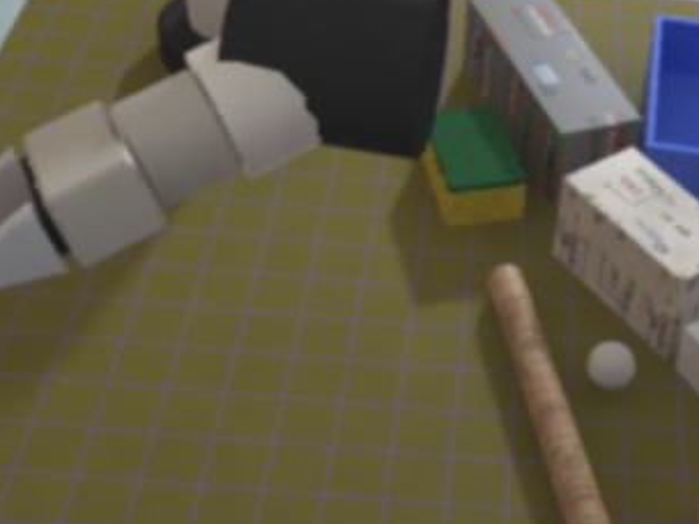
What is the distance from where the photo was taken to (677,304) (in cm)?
96.8

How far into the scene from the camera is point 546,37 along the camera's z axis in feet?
3.81

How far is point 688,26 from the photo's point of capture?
1211 mm

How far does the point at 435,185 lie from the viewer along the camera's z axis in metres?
1.12

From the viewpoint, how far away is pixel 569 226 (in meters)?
1.05
